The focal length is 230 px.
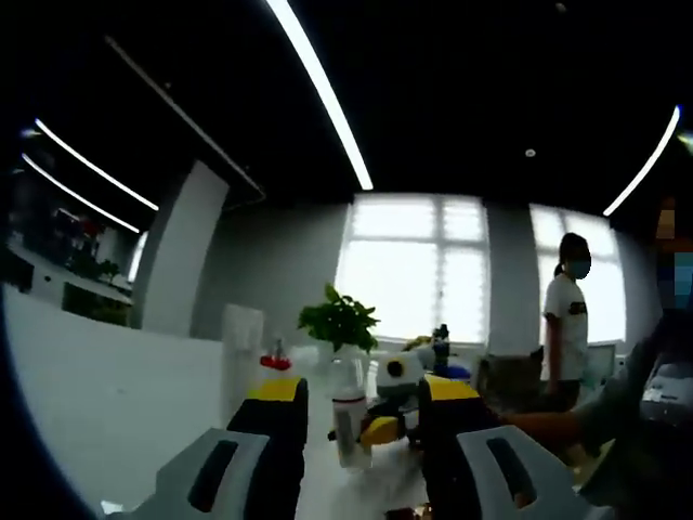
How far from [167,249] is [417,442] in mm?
2772

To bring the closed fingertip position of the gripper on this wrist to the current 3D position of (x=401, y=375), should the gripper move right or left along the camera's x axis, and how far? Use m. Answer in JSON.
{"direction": "right", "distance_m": 0.062}

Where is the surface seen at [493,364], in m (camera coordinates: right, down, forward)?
(1.242, 0.829, 1.730)

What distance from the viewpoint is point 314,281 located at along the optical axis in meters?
2.68

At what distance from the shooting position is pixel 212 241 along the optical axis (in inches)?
135.68

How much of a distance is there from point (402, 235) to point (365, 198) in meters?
0.73

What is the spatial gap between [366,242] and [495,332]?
1.78m

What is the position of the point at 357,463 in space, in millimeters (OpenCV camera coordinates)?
(0, 189, 173)

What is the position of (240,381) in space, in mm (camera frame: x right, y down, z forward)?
(-119, 109, 194)

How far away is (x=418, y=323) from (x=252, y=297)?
6.947 feet

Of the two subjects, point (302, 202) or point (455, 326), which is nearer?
point (455, 326)

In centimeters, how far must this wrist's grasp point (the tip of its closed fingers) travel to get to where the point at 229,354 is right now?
14.0

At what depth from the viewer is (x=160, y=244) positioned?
1795 millimetres

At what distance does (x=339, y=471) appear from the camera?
206 mm

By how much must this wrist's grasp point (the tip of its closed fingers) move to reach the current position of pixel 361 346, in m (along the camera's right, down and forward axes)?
(0.017, 0.266, 0.854)

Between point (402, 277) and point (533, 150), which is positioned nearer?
point (533, 150)

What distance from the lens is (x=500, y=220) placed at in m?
2.33

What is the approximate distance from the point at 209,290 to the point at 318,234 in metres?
2.03

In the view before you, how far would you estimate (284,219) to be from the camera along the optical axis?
3.12m

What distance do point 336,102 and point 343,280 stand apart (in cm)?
187.1

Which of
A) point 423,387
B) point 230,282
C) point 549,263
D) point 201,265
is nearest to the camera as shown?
point 423,387

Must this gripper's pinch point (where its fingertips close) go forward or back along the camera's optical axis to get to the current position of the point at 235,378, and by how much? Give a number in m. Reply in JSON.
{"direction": "forward", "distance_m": 0.064}

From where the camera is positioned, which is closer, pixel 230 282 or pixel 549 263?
pixel 549 263

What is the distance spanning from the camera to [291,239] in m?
2.96

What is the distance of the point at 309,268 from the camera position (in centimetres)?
275.9

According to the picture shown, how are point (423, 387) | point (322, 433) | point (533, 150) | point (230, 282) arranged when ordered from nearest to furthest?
point (423, 387), point (322, 433), point (533, 150), point (230, 282)

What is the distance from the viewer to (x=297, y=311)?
2.62 m
